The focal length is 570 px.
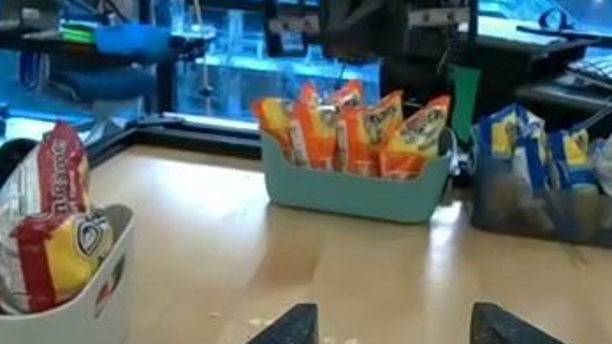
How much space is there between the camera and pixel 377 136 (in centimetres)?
58.8

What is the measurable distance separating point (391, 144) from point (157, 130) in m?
0.360

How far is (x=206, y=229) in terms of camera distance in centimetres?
54.6

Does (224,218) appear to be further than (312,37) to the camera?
Yes

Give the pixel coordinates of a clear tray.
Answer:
[565, 220]

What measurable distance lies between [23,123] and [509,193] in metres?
3.572

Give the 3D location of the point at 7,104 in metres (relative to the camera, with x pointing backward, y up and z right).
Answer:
(-3.588, 0.401, -1.796)

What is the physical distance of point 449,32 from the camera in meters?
0.480

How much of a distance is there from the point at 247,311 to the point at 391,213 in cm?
21.8

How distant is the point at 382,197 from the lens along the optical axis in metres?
0.574

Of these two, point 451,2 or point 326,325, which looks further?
point 451,2

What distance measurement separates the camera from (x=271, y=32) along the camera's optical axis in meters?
0.525

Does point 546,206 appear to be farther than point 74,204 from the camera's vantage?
Yes

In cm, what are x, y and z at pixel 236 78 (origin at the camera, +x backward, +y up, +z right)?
(-331.6, 52.5, -38.7)

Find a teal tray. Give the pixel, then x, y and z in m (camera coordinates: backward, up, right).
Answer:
(361,192), at (-0.576, -0.021, 0.057)

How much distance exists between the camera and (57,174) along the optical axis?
0.333 metres

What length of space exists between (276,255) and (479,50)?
774mm

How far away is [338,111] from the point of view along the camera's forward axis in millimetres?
590

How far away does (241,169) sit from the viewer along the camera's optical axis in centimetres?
71.8
